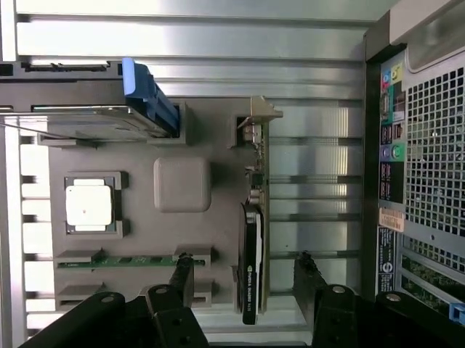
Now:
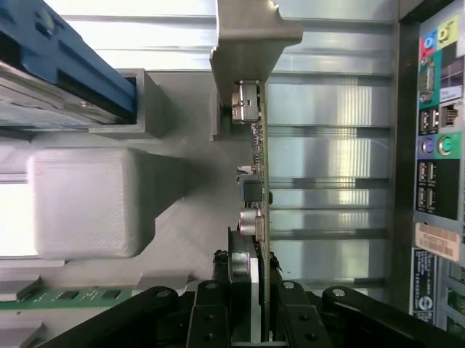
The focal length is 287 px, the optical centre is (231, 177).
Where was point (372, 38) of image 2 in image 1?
[348, 72]
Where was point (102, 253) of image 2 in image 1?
[191, 208]
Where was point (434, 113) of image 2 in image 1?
[390, 129]
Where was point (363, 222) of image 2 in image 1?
[342, 208]
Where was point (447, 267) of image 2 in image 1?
[401, 240]
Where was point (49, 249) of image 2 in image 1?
[166, 206]
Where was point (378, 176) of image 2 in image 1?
[353, 174]
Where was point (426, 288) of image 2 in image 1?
[388, 256]
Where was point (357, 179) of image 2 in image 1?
[338, 176]
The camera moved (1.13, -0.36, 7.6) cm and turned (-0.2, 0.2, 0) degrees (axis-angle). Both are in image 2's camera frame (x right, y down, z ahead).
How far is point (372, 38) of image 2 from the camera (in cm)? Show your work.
In image 1: (348, 72)
Lens distortion: small
Without the rotation = (348, 72) rotated by (0.2, -0.2, 0) degrees = (347, 71)
Disparity in y = 71 - 38 = 33 px
Pixels from centre = 71 - 177 = -106 px
Depth = (focal length · move down - pixels from centre · move ahead) / disparity = (287 · (-0.36) - (-106) · 7.6) / 33 = (-103.32 - (-805.6)) / 33 = 702.28 / 33 = 21.3 cm
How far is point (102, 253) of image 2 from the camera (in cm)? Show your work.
In image 1: (191, 208)
Lens distortion: small
Without the rotation = (191, 208) rotated by (0.2, -0.2, 0) degrees = (190, 207)
Disparity in x = 190 - 102 = 88 px
Pixels from centre = 190 - 231 = -41 px
Depth = (focal length · move right - pixels from centre · move ahead) / disparity = (287 · 1.13 - (-41) · 7.6) / 88 = (324.31 - (-311.6)) / 88 = 635.91 / 88 = 7.2 cm
